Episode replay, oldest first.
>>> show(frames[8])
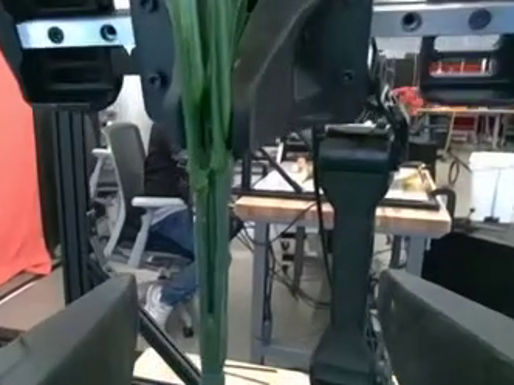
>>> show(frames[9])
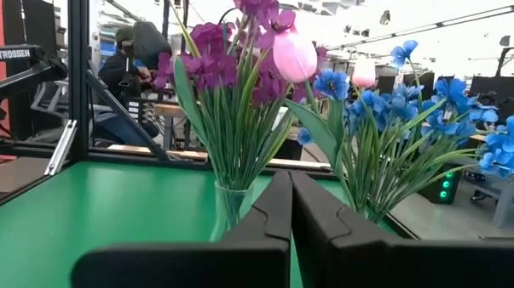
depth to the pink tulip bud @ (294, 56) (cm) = 22.1
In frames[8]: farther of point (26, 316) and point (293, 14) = point (26, 316)
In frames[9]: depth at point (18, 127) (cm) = 294.0
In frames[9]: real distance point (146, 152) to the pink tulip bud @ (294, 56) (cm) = 67.8
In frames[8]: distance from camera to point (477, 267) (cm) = 247.9
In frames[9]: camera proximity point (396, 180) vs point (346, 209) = point (346, 209)
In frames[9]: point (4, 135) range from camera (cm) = 75.1
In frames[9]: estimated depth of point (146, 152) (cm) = 79.4
